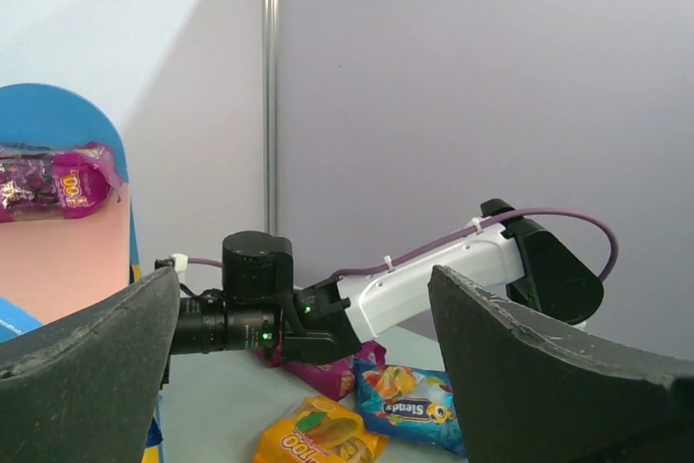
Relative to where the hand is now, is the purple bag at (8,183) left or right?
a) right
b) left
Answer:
b)
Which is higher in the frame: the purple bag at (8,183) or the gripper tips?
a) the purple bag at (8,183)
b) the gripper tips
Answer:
a)
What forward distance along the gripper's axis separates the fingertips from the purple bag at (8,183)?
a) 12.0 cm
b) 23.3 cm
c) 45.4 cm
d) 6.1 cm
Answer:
b)
